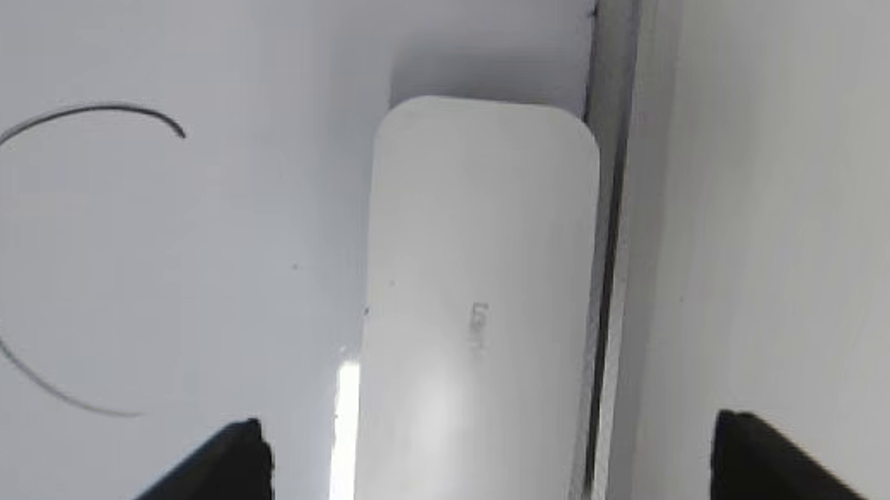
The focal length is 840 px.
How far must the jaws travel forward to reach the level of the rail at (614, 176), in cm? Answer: 13.7
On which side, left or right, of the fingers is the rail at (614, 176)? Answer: right
